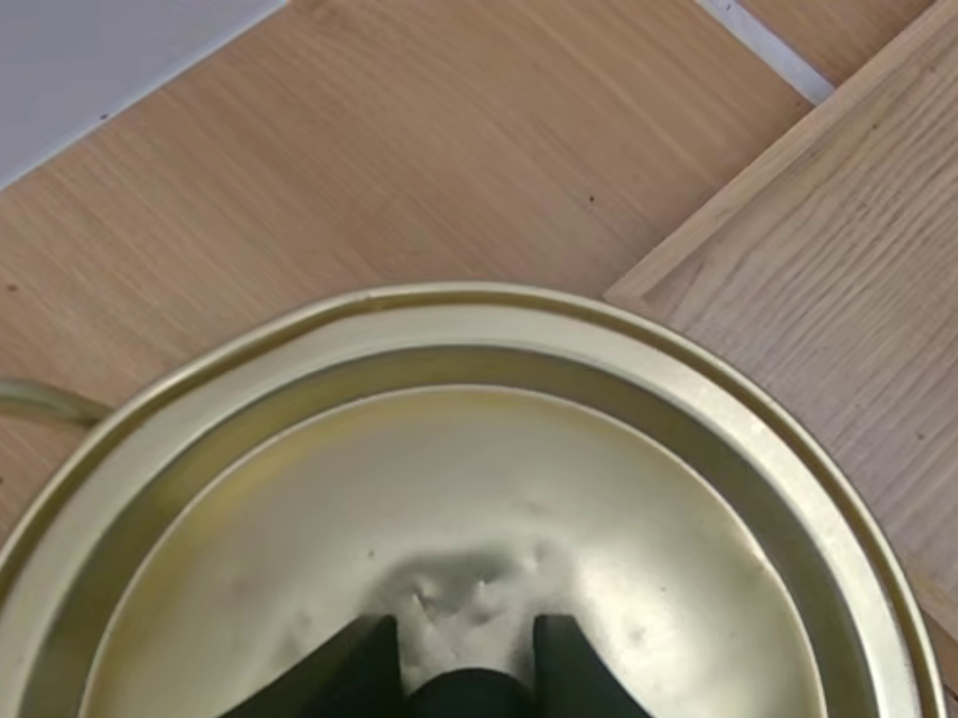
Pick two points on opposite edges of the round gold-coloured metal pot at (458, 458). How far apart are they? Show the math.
Actual span ≈ 16.3 cm
Edge pixels: (9, 540), (922, 623)
Span in pixels = √((922 - 9)² + (623 - 540)²) = 917 px
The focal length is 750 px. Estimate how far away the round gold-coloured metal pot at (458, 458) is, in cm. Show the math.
Distance from the camera = focal length · actual span / span in pixels = 750 · 16.3 / 917 = 13.3 cm
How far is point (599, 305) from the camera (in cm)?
14.6
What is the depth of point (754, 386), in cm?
14.9
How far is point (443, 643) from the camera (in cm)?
13.7
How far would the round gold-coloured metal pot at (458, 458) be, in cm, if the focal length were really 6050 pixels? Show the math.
Distance from the camera = focal length · actual span / span in pixels = 6050 · 16.3 / 917 = 107.5 cm
